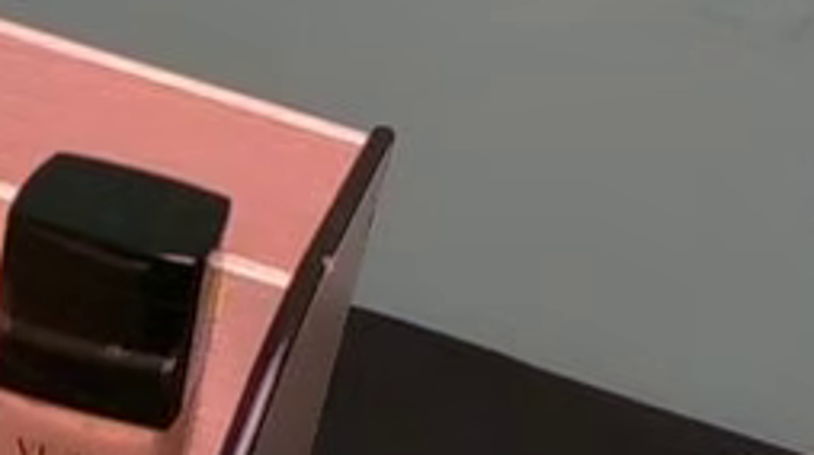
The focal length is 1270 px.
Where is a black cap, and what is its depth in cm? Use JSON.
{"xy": [110, 241], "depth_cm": 22.7}
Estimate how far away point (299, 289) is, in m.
0.243
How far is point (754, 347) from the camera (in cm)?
48.1
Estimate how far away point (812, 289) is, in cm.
46.9
